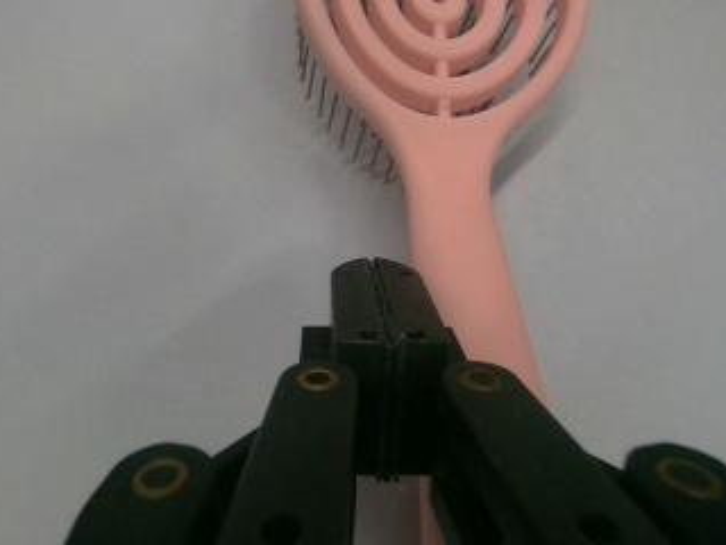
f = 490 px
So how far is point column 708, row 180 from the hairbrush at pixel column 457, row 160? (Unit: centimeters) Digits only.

9.6

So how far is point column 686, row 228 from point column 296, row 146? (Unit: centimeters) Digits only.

11.2

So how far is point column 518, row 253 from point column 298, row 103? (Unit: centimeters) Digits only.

7.7

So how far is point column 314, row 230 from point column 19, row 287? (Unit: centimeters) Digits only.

7.9

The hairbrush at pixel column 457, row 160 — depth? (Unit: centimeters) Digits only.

9.9

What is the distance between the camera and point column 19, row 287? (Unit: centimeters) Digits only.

12.1

